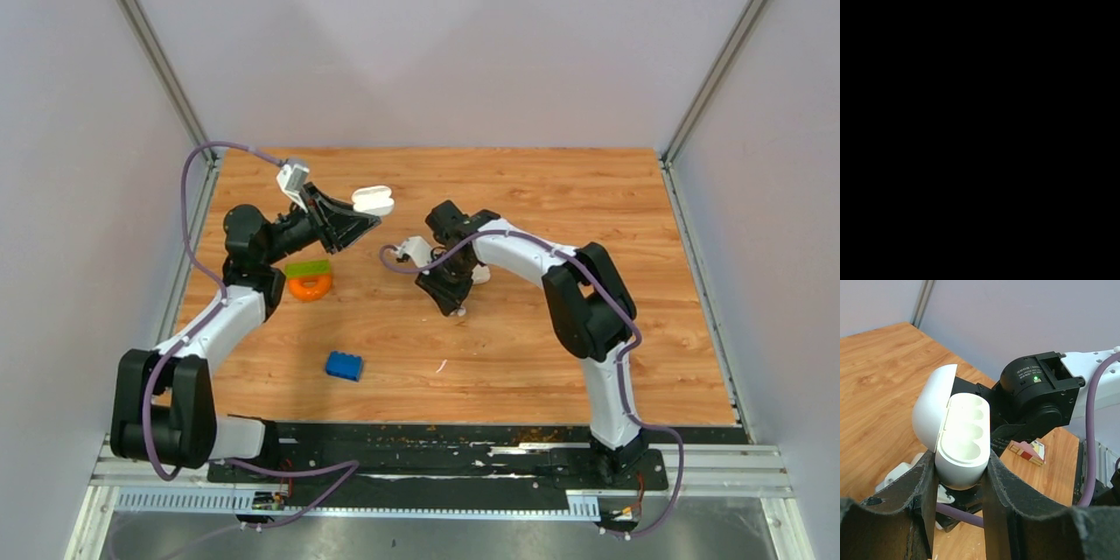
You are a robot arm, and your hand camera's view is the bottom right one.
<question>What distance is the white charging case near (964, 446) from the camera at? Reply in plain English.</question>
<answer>11.5 cm or so.</answer>
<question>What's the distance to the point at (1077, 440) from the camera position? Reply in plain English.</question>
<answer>Roughly 82.7 cm.</answer>
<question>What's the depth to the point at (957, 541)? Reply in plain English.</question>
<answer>Its depth is about 40.4 cm.</answer>
